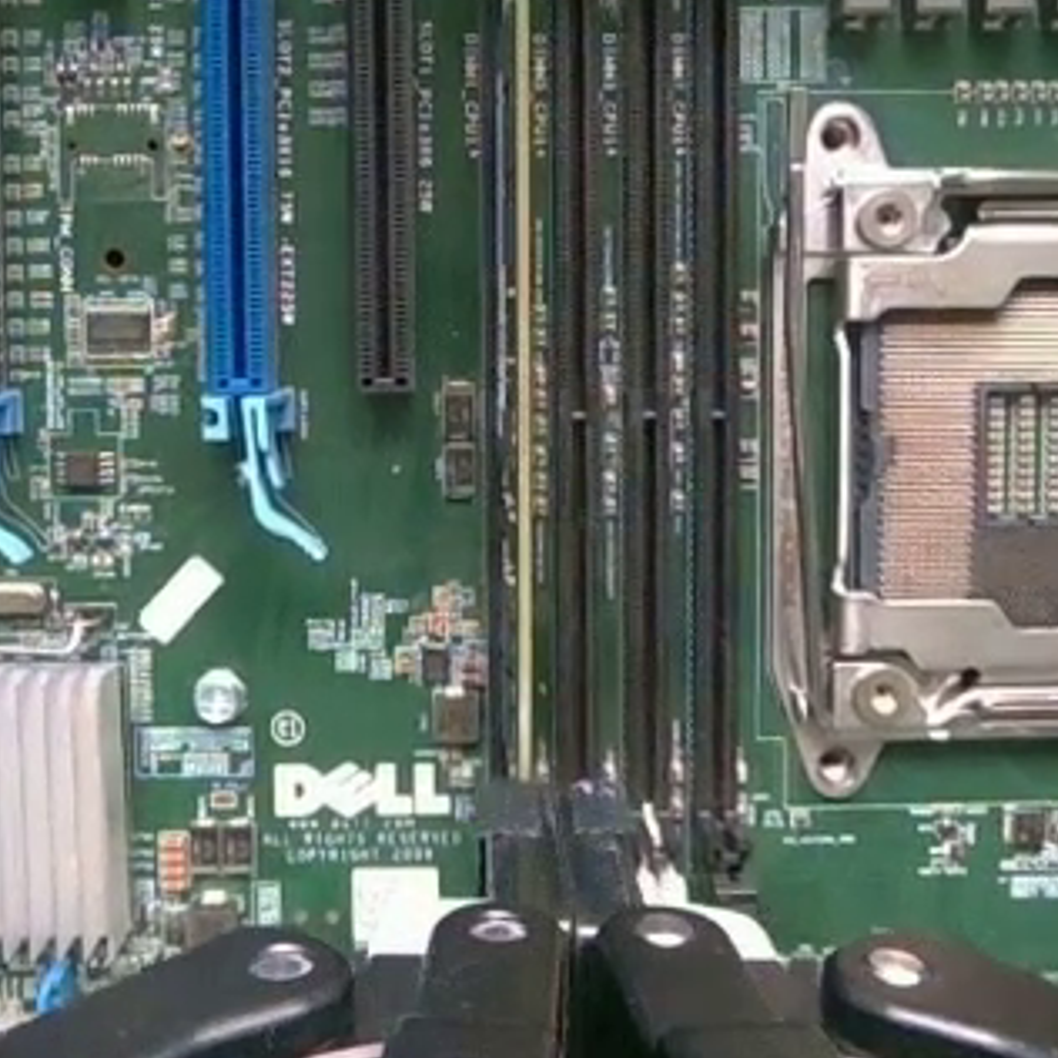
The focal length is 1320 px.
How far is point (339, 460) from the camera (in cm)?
19.8
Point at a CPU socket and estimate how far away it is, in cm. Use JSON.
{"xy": [1022, 363], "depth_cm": 19.5}
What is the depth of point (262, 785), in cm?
20.0
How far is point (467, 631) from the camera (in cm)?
19.9
